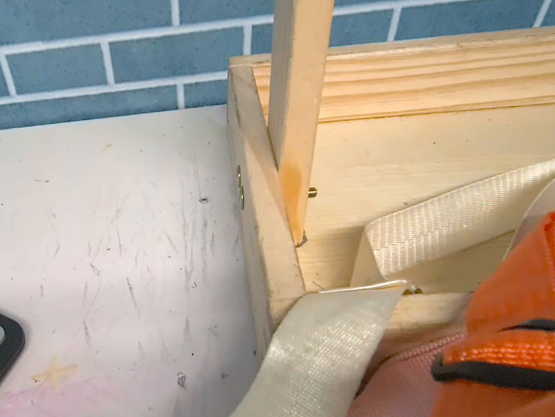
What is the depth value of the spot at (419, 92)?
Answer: That's 34.3 cm.
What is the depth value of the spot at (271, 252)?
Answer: That's 20.2 cm.
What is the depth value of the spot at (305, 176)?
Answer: That's 23.8 cm.
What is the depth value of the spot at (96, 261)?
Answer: That's 25.5 cm.
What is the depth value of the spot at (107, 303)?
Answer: That's 23.3 cm.
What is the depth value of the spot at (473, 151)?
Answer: That's 34.0 cm.
